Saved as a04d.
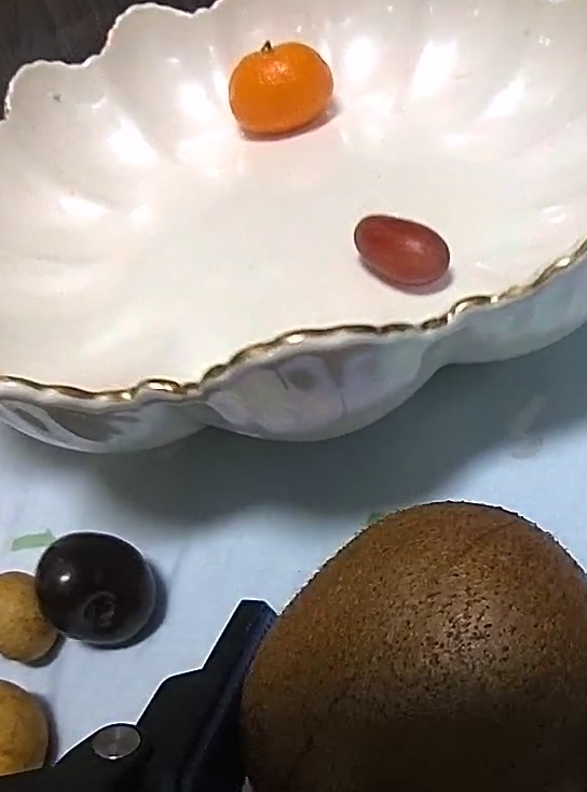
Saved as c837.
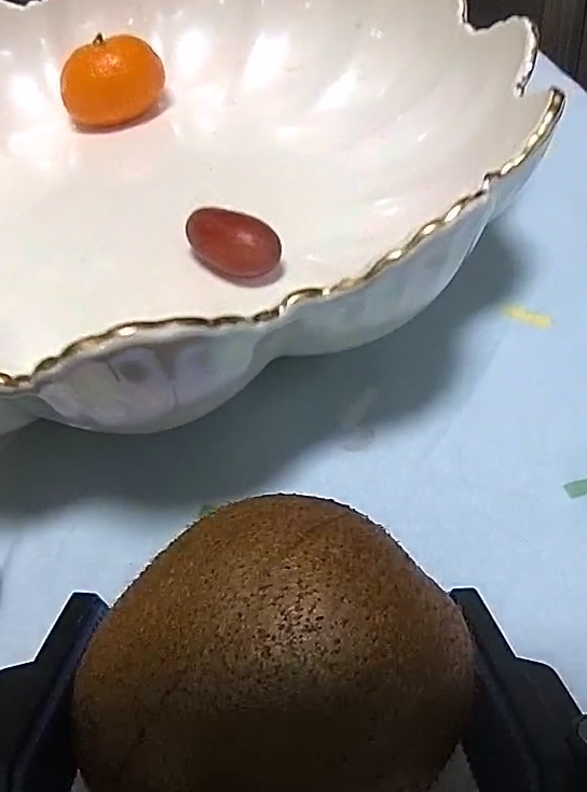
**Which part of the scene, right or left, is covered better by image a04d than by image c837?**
left

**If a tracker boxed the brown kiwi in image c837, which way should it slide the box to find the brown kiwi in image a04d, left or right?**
right

